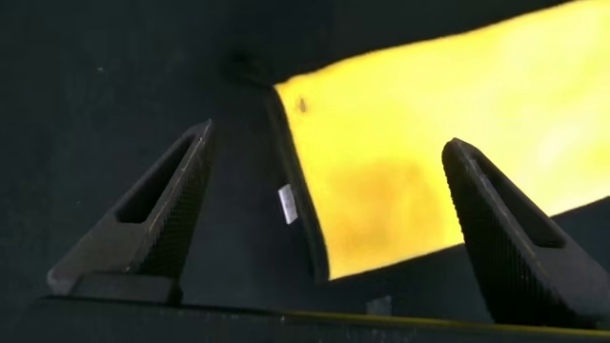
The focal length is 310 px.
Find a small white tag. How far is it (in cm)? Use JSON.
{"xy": [287, 206], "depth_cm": 21.1}
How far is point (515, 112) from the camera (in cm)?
20.5
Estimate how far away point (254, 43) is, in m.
0.214
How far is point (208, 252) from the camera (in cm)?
20.6
